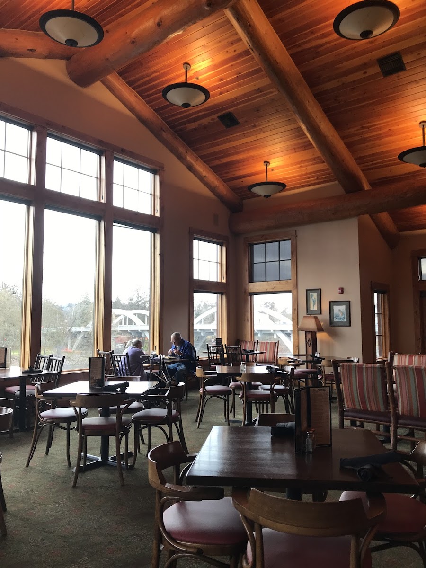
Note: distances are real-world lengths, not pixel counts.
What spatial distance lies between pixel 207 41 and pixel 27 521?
663 centimetres

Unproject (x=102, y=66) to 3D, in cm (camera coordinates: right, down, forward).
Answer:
(-166, -325, 675)

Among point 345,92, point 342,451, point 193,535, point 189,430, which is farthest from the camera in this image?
point 345,92

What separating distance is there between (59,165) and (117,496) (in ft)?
17.8

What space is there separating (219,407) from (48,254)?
11.6ft

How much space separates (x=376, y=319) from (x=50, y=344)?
22.9 ft

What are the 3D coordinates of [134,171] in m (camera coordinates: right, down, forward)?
(-1.46, -2.11, 8.41)

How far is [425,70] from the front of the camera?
6.50 meters

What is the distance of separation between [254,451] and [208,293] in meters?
7.88

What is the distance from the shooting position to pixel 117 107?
316 inches

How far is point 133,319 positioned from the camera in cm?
819

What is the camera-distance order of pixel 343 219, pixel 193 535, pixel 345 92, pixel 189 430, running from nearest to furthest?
pixel 193 535 < pixel 189 430 < pixel 345 92 < pixel 343 219

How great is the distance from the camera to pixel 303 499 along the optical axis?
10.5 ft

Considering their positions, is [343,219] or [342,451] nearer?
[342,451]

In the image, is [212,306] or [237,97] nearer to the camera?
[237,97]

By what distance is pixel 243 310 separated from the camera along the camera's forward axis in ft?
34.0

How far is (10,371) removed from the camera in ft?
18.0

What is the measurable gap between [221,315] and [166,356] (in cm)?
231

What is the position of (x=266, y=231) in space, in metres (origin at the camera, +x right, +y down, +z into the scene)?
(1.19, -1.17, 10.09)

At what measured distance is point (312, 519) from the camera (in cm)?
139

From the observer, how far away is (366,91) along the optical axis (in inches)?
279

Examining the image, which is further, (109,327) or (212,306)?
(212,306)

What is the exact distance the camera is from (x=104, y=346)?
24.7 feet
